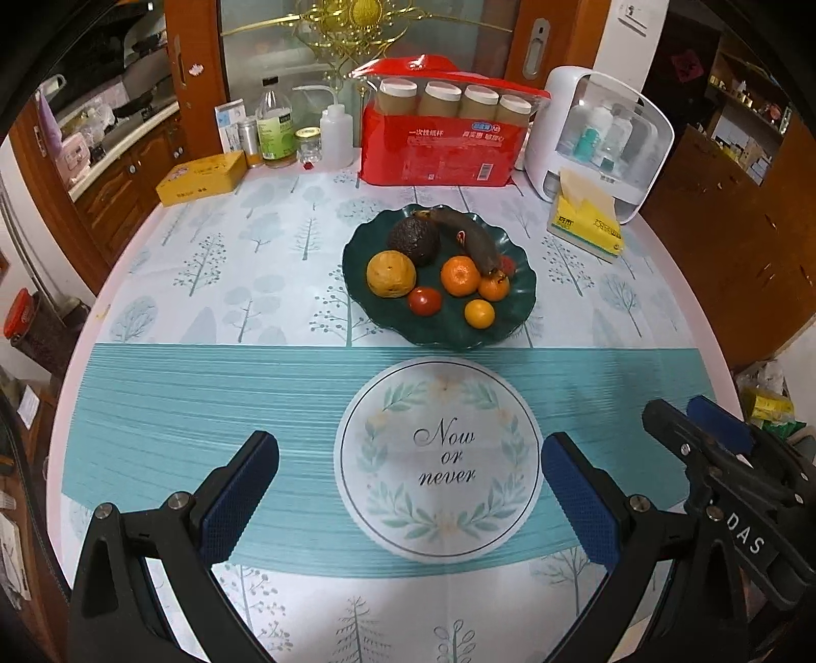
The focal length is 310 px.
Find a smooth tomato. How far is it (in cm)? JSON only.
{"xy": [423, 300], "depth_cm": 33.4}
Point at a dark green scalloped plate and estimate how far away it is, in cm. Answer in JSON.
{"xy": [446, 330], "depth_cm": 34.2}
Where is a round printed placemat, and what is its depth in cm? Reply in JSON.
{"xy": [437, 445], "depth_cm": 28.3}
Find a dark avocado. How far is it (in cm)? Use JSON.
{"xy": [412, 235], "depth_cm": 34.4}
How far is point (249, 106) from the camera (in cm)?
46.8
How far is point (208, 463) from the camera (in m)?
0.25
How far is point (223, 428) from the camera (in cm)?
26.8
